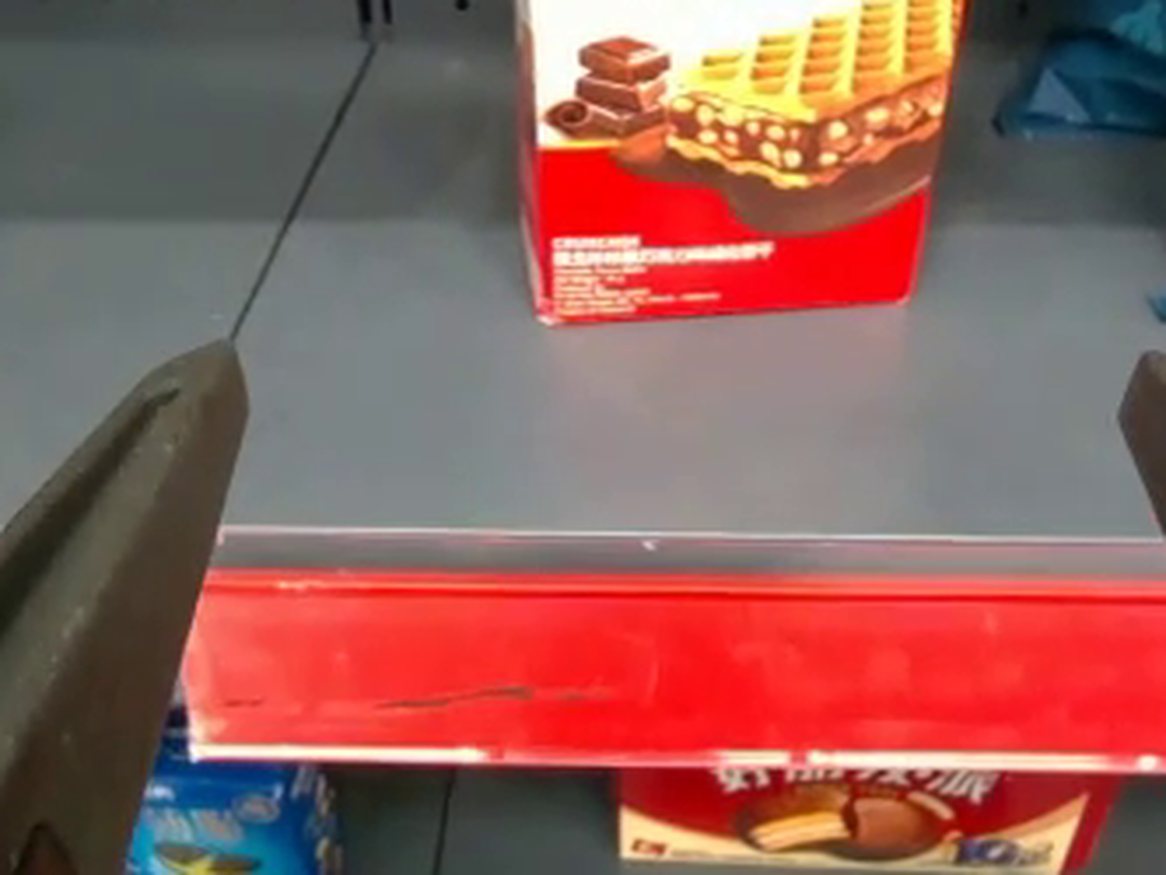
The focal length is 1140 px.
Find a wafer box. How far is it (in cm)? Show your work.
Pixel: (740, 40)
Opposite edges: (523, 57), (954, 57)
Apparent span = 954 − 523 = 431 px
True span ≈ 11.2 cm
Distance = focal length × true span ÷ apparent span = 1140 × 11.2 ÷ 431 = 29.6 cm
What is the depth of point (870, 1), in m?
0.29
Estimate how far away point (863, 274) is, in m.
0.33
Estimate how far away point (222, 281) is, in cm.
34.4
